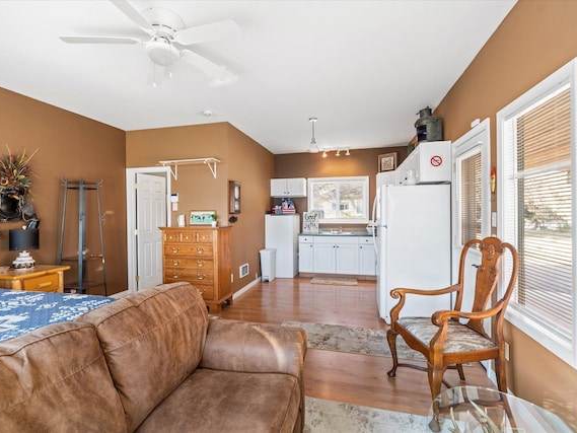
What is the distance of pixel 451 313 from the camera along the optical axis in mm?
1835

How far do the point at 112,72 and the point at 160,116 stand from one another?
124cm

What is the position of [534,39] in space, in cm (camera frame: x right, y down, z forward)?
(144, -104, 178)

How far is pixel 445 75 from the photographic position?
2936 millimetres

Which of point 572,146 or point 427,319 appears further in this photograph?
point 427,319

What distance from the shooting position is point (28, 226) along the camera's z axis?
3048mm

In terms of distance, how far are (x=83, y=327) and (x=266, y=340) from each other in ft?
2.85

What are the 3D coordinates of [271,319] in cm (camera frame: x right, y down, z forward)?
(-22, 126, 359)

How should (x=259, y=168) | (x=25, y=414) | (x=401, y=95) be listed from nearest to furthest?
(x=25, y=414) < (x=401, y=95) < (x=259, y=168)

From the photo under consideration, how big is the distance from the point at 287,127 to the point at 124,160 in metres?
2.62

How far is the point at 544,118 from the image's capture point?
1756mm

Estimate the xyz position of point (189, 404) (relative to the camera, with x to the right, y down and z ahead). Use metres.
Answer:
(-0.43, 0.80, 1.24)

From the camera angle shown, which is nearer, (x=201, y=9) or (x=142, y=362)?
(x=142, y=362)

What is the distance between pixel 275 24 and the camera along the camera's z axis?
2.07 meters

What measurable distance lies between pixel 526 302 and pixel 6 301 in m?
3.50

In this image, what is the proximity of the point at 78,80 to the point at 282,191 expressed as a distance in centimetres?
410

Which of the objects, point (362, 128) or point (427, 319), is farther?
point (362, 128)

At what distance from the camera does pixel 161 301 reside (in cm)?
152

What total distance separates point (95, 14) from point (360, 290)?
187 inches

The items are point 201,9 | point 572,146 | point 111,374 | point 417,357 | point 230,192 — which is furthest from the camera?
point 230,192

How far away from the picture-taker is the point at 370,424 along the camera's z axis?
1.83 meters

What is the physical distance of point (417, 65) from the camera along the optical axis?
2.72m

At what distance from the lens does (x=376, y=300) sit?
4.27m
